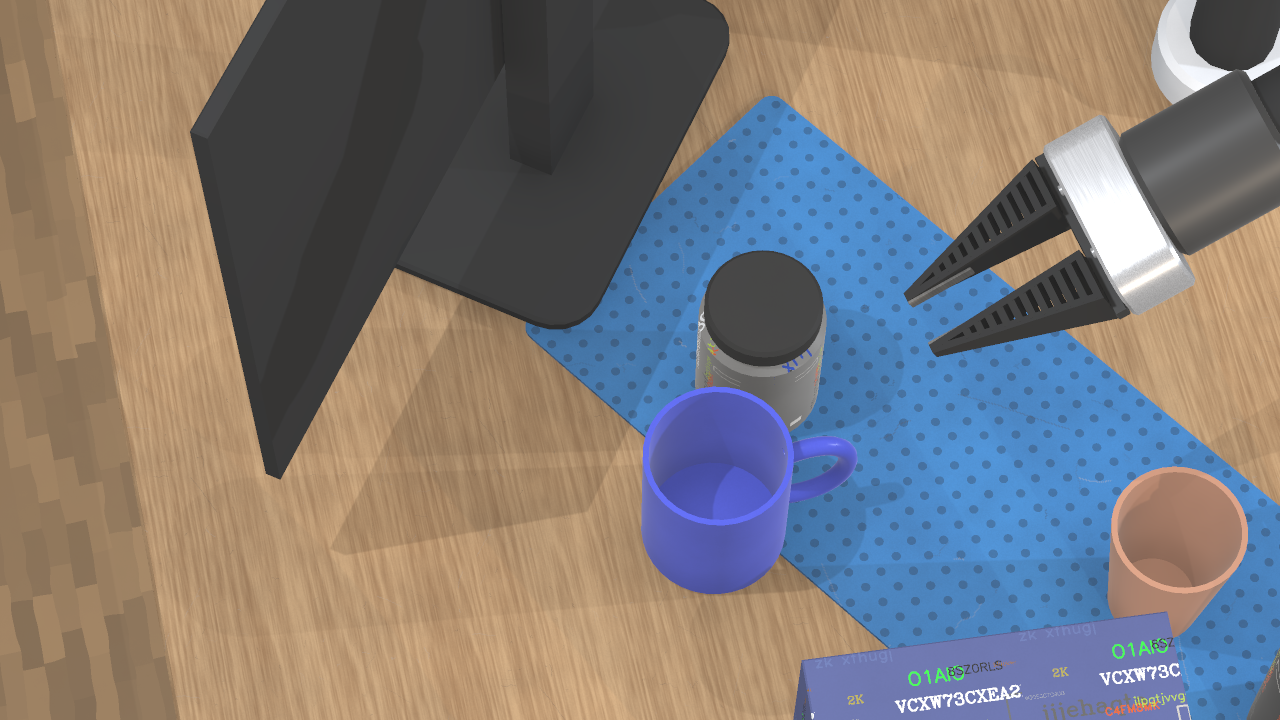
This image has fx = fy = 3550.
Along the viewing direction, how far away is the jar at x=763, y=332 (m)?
It's roughly 1.79 m from the lens.
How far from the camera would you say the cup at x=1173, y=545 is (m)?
1.83 m from the camera.
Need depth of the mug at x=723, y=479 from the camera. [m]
Its depth is about 1.86 m.
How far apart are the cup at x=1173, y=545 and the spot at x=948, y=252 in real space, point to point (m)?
Approximately 0.29 m.
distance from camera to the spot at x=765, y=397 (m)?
It's roughly 1.82 m from the lens.
